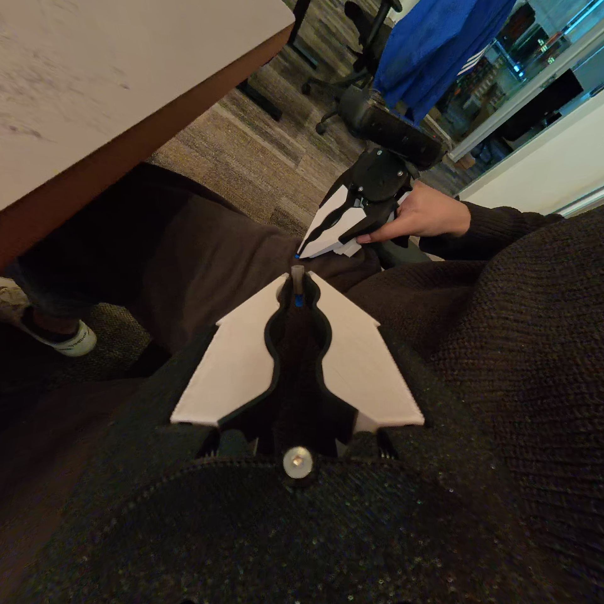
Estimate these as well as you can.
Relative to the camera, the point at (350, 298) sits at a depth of 0.3 m.
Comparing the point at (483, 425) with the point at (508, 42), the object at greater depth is the point at (508, 42).
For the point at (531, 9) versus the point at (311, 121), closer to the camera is the point at (311, 121).
